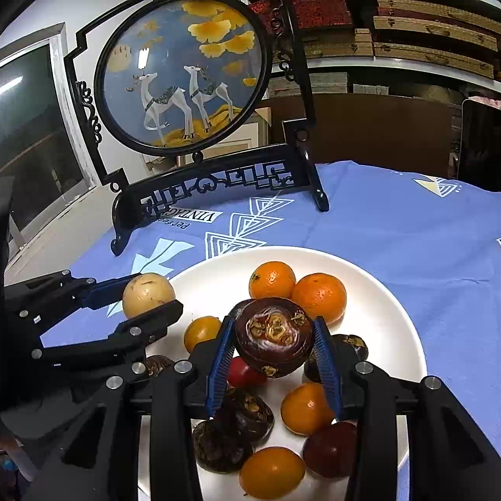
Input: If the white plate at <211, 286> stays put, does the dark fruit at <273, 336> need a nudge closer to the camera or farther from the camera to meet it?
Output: farther
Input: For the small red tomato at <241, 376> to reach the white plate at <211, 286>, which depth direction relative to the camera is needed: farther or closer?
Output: farther
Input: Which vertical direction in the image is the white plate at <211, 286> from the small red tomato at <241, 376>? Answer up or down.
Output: up
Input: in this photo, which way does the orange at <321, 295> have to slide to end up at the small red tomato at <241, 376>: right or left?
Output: left
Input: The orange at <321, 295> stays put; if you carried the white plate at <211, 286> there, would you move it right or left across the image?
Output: right
